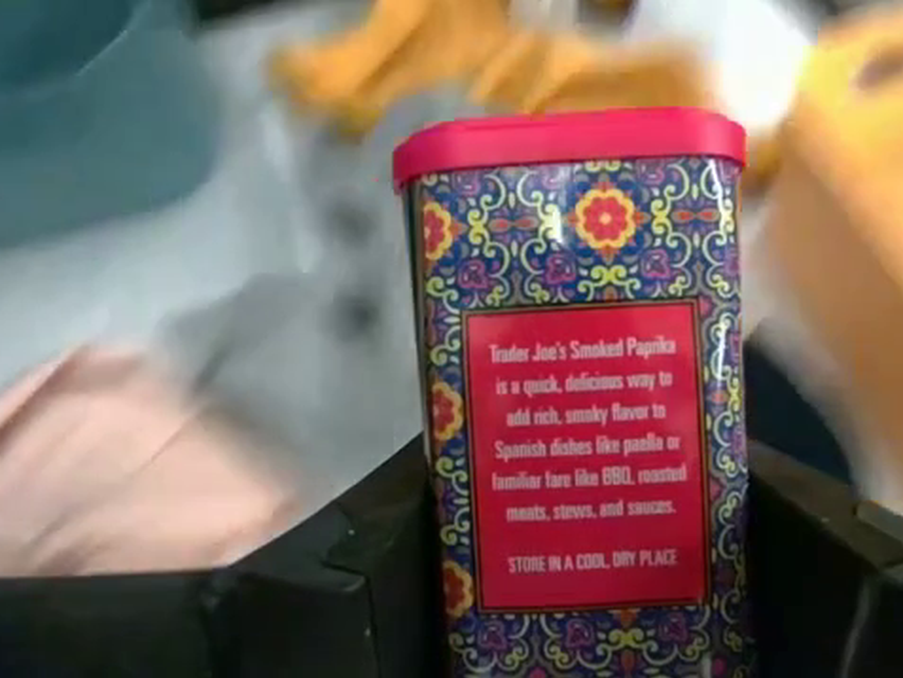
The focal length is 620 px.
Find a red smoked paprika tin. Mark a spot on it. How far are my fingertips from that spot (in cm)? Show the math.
Where the fingertips would meet: at (582, 448), depth: about 10.9 cm
Red smoked paprika tin: at (572, 207), depth: about 7.8 cm
Forward = object depth - fingertip depth = 7.8 - 10.9 = -3.1 cm
Right of the fingertips: about -0.4 cm
Down from the fingertips: about -3.6 cm
Straight-line distance = sqrt(forward^2 + right^2 + down^2) = sqrt((-3.1)^2 + (-0.4)^2 + (-3.6)^2) = 4.8 cm
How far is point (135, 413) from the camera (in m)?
0.319
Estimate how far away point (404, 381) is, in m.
0.315
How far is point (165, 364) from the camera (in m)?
0.339
